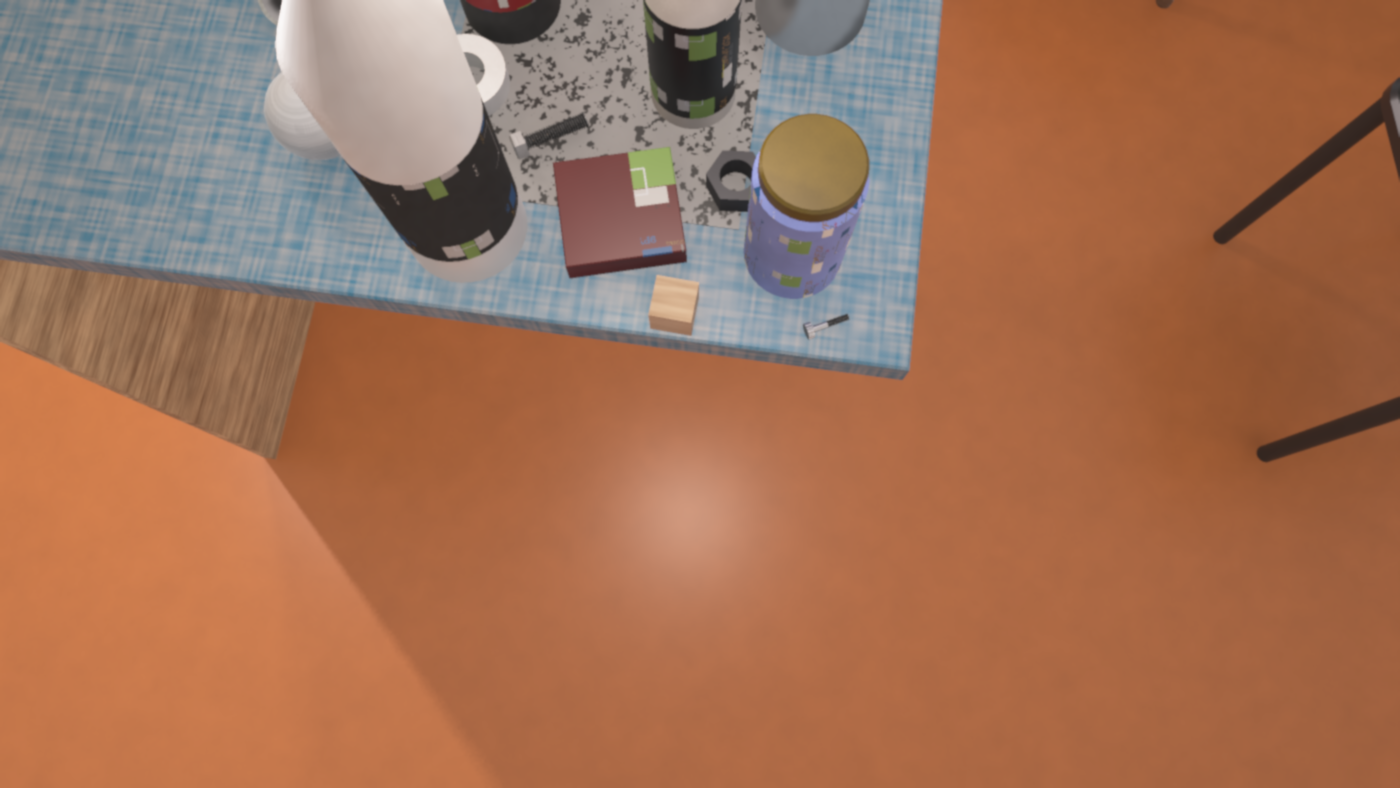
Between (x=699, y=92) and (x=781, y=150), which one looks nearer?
(x=781, y=150)

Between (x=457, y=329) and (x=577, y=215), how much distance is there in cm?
100.5

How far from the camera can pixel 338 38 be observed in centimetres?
45.8

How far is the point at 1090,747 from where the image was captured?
58.66 inches

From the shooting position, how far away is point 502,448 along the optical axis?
5.259ft

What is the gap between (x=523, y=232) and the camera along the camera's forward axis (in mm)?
712

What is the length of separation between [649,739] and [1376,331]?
1.37m

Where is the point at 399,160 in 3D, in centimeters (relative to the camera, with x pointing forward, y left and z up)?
(53.5, 16.3, 12.7)

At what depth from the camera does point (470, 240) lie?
64.9 centimetres

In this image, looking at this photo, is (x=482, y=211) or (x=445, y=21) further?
(x=482, y=211)

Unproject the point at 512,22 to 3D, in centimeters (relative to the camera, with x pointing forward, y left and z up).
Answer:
(73.5, 14.0, 27.7)

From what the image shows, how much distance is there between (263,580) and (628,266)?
3.681 feet

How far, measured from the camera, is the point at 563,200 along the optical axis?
2.309ft

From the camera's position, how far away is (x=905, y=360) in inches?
27.54

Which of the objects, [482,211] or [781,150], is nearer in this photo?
[781,150]

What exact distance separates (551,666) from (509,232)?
99.4 centimetres

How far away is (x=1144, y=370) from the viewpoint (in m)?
1.64
